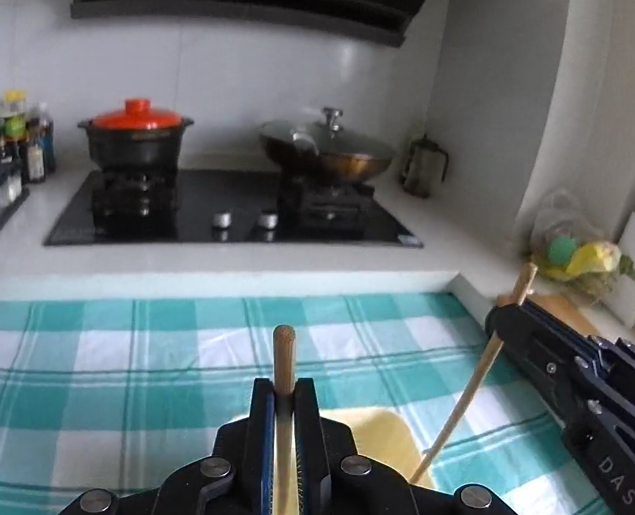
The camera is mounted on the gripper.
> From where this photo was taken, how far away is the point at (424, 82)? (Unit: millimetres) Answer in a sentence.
The point at (424, 82) sits about 1137 millimeters away.
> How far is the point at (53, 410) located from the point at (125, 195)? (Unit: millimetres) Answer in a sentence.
I'd say 481 millimeters.
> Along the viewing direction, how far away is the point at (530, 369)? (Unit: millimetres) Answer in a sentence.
The depth is 547 millimeters.
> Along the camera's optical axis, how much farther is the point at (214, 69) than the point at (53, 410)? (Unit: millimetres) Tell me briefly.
Approximately 588 millimeters.
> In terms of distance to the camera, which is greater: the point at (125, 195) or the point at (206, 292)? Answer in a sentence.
My answer is the point at (125, 195).
